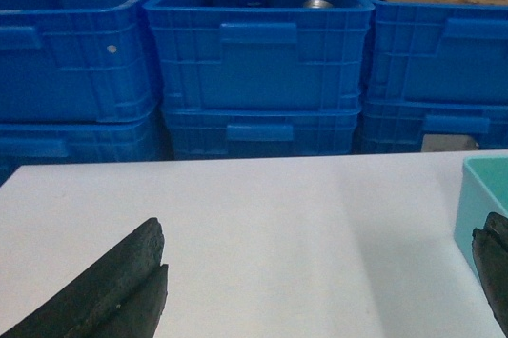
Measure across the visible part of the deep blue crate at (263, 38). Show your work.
Actual size: about 29.2 cm
Edge pixels: (155, 38), (363, 38)
Size in the image = 363 - 155 = 208 px
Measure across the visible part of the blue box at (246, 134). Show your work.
Actual size: about 29.1 cm
Edge pixels: (171, 134), (352, 134)
Size in the image = 352 - 171 = 181 px
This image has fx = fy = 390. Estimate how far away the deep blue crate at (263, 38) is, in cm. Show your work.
Distance from the camera = focal length * actual size / size in the image = 390 * 29.2 / 208 = 54.8 cm
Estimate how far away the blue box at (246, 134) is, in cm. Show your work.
Distance from the camera = focal length * actual size / size in the image = 390 * 29.1 / 181 = 62.7 cm
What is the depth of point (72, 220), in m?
0.47
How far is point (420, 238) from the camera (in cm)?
44.1
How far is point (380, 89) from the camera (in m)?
0.63
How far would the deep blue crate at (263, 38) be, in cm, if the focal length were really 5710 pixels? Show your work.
Distance from the camera = focal length * actual size / size in the image = 5710 * 29.2 / 208 = 801.6 cm
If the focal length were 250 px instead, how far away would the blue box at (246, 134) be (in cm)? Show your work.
Distance from the camera = focal length * actual size / size in the image = 250 * 29.1 / 181 = 40.2 cm
